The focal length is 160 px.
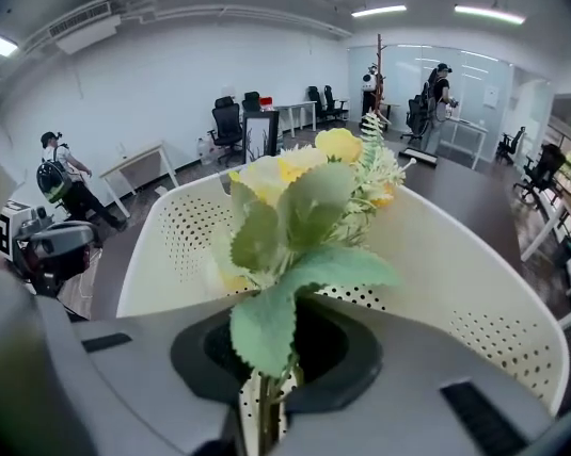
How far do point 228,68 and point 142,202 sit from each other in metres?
3.042

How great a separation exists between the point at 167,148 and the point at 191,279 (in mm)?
3532

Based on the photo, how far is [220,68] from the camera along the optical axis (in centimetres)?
215.1

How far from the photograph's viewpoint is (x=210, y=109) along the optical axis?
254.5cm

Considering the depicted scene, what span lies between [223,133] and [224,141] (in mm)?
258

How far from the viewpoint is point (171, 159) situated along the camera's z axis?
2634 mm

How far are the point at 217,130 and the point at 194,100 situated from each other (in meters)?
0.746

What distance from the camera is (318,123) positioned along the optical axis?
4.099m

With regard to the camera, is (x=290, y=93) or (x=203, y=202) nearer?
(x=203, y=202)

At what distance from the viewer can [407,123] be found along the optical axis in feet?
8.652

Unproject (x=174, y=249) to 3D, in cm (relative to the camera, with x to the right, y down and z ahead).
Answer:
(-13.7, 2.9, 17.7)

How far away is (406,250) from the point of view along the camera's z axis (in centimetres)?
14.2

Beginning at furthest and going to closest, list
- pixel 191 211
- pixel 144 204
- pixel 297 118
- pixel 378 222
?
pixel 297 118 > pixel 144 204 > pixel 191 211 > pixel 378 222

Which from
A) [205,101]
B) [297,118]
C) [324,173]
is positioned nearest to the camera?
[324,173]

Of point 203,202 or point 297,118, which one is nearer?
point 203,202

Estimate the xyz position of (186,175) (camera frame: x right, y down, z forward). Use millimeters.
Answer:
(-1880, -973, 2664)

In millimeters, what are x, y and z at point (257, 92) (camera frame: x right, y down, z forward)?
(-606, -2970, 2818)

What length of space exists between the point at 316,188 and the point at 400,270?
144 mm

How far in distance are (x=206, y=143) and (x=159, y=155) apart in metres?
0.958

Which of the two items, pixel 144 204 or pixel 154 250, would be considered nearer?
pixel 154 250

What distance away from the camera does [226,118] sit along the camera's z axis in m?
2.505

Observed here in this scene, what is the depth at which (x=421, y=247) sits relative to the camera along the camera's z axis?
0.407 ft

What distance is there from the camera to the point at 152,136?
86.81 inches
